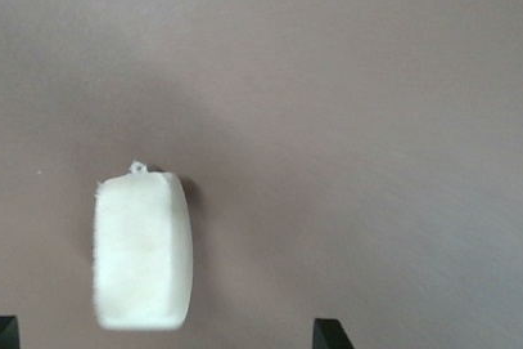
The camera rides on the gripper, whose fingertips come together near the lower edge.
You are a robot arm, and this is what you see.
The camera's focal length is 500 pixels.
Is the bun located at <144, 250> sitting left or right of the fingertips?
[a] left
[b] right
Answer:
[a]
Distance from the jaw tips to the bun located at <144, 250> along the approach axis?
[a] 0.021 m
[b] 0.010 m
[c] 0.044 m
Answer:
[c]
